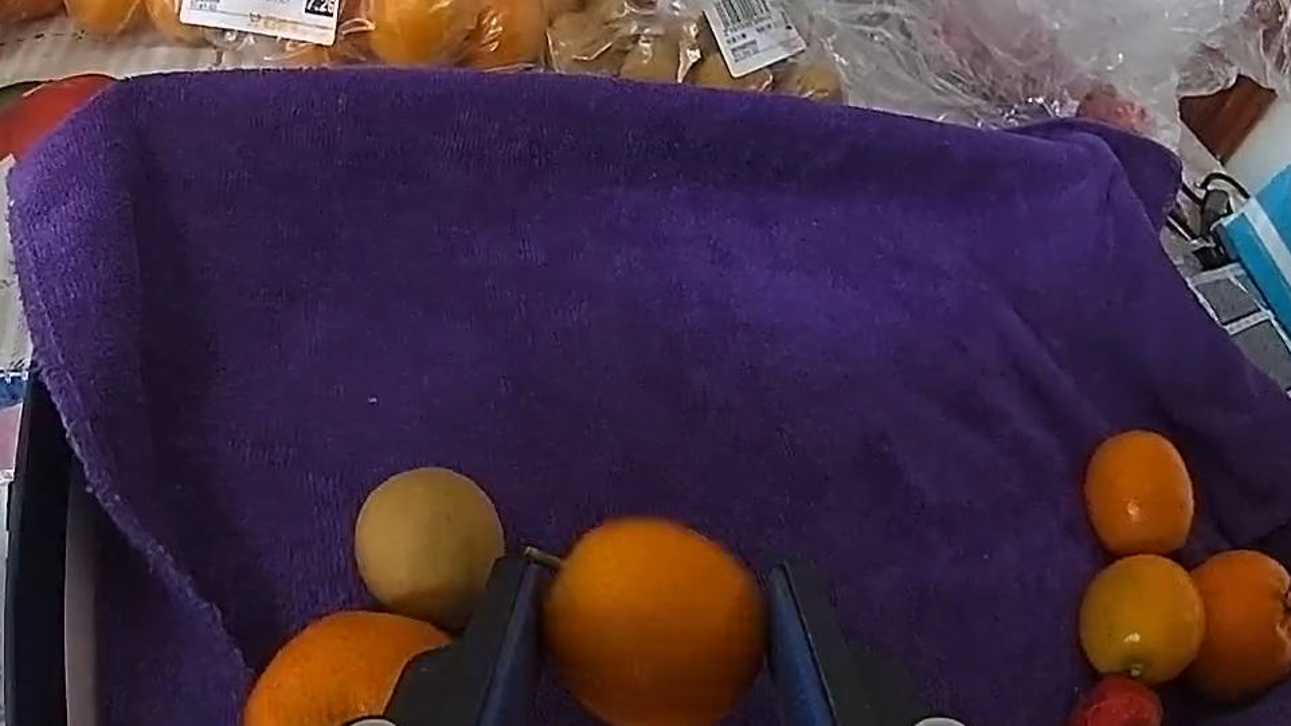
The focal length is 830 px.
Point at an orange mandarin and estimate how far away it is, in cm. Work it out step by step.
Position in the image: (656, 631)
Edge pixels: (554, 579), (752, 678)
Apparent span = sqrt((752 - 554)^2 + (678 - 579)^2) = 221 px
Real span ≈ 3.0 cm
Distance from the camera = focal length * real span / apparent span = 830 * 3.0 / 221 = 11.3 cm
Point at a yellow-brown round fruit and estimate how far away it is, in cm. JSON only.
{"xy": [427, 543], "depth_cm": 12.8}
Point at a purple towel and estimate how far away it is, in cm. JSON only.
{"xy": [602, 274], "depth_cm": 20.6}
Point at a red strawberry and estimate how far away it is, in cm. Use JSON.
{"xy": [1115, 725], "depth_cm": 15.1}
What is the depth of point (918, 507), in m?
0.192
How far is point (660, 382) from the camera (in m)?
0.191
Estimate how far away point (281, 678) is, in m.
0.103
